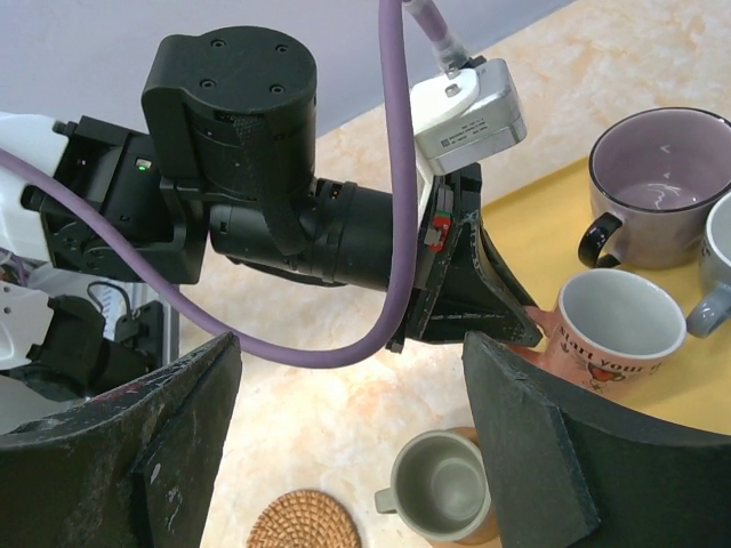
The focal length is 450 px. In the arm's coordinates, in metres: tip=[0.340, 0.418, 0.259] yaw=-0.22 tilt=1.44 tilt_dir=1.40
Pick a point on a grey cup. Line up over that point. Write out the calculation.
Grey cup: at (712, 311)
Going straight down, the gripper lands at: (460, 444)
Gap right in the picture ≈ 0.159 m
Gap up in the picture ≈ 0.057 m
Picture right, in the arm's axes = (cos(yaw), sin(yaw)) = (cos(-0.22), sin(-0.22)) = (0.976, -0.218)
Picture up, in the arm's axes = (-sin(yaw), cos(yaw)) = (0.218, 0.976)
Move = gap right * picture right + gap up * picture up = 0.159 * (0.976, -0.218) + 0.057 * (0.218, 0.976) = (0.168, 0.021) m
Goal = tip + move = (0.340, 0.418) + (0.168, 0.021) = (0.508, 0.439) m
Length of the move = sqrt(0.168^2 + 0.021^2) = 0.169 m
Lined up already (within 0.02 m)? 0.169 >= 0.02, so no
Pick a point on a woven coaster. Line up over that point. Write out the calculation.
Woven coaster: at (303, 518)
Going straight down, the gripper lands at: (460, 444)
Gap right in the picture ≈ -0.146 m
Gap up in the picture ≈ -0.037 m
Picture right, in the arm's axes = (cos(yaw), sin(yaw)) = (cos(-0.22), sin(-0.22)) = (0.976, -0.218)
Picture up, in the arm's axes = (-sin(yaw), cos(yaw)) = (0.218, 0.976)
Move = gap right * picture right + gap up * picture up = -0.146 * (0.976, -0.218) + (-0.037) * (0.218, 0.976) = (-0.151, -0.004) m
Goal = tip + move = (0.340, 0.418) + (-0.151, -0.004) = (0.189, 0.414) m
Length of the move = sqrt((-0.151)^2 + (-0.004)^2) = 0.151 m
Lined up already (within 0.02 m)? 0.151 >= 0.02, so no
